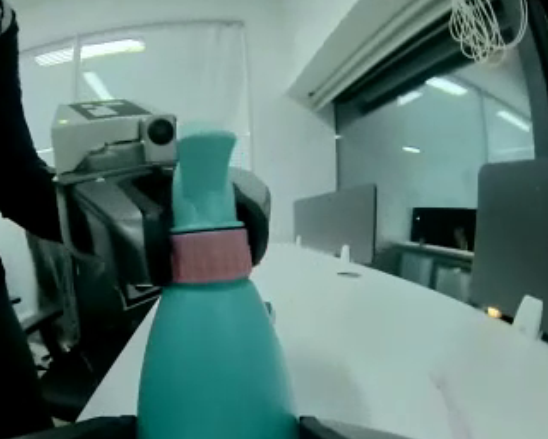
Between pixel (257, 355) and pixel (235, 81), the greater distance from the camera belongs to pixel (235, 81).
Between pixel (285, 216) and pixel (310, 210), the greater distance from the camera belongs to pixel (285, 216).
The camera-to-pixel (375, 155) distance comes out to 1.75 m.
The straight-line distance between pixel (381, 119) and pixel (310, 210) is 0.92 m.
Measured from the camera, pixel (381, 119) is 1.71 m away.
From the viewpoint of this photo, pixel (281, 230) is 1.83 m away.
